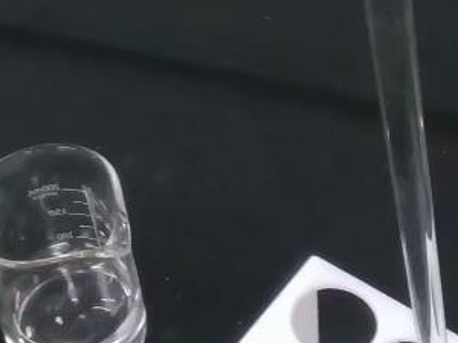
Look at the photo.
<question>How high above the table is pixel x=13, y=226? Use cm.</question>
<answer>6.3 cm</answer>
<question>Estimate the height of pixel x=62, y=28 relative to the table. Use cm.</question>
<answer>0.0 cm</answer>
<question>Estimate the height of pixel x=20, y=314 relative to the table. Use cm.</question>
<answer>5.0 cm</answer>
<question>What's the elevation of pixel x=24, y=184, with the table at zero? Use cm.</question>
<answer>8.1 cm</answer>
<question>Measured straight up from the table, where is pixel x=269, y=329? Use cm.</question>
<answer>8.9 cm</answer>
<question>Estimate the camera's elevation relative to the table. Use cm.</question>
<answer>38.7 cm</answer>
